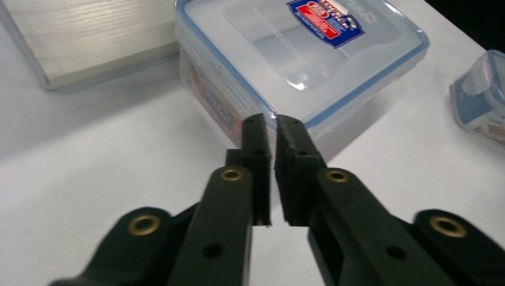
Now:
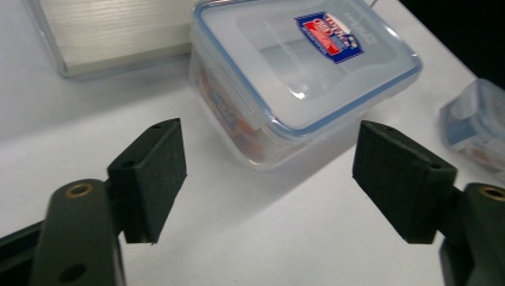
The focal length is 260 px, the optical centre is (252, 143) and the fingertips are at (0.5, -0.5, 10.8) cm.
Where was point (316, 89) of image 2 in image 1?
[316, 78]
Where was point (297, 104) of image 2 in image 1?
[297, 96]
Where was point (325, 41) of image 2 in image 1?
[322, 24]
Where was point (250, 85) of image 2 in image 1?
[244, 80]
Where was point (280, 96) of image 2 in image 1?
[278, 89]
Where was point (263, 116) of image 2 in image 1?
[261, 112]
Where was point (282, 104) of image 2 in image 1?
[281, 97]
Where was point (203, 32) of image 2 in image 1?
[188, 27]
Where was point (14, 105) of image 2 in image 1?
out of view
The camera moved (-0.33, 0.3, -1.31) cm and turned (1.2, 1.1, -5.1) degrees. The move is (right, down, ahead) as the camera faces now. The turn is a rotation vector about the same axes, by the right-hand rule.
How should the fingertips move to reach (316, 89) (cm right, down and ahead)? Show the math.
Match in image 1: (316, 78)
Lens distortion: small
With the camera's turn undone = (316, 78) rotated by (-1.2, -1.1, 5.1) degrees = (316, 90)
Shift in y = 90 - 89 = 1 px, too small to triangulate
Depth ~ 17.5 cm
Right of the camera = (x - centre x) * depth / focal length = (316 - 252) * 17.5 / 260 = 4.3 cm
Down from the camera = (y - centre y) * depth / focal length = (89 - 143) * 17.5 / 260 = -3.6 cm
From the fingertips = (right, down, depth) - fingertips = (4.3, -3.6, 17.5) - (0.5, -0.5, 10.8) = (3.8, -3.1, 6.7) cm
If I closed now, would that point be between the fingertips? no
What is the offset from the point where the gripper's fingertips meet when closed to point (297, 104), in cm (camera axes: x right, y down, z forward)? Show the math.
Match in image 1: (297, 96)
Lens distortion: small
With the camera's turn undone = (297, 96) rotated by (-1.2, -1.1, 5.1) degrees = (295, 106)
Shift in x = 295 - 297 = -2 px, too small to triangulate
Depth ~ 16.3 cm
Right of the camera = (x - centre x) * depth / focal length = (297 - 252) * 16.3 / 260 = 2.8 cm
Down from the camera = (y - centre y) * depth / focal length = (104 - 143) * 16.3 / 260 = -2.4 cm
From the fingertips = (right, down, depth) - fingertips = (2.8, -2.4, 16.3) - (0.5, -0.5, 10.8) = (2.3, -1.9, 5.5) cm
If I closed now, would that point be between the fingertips? no
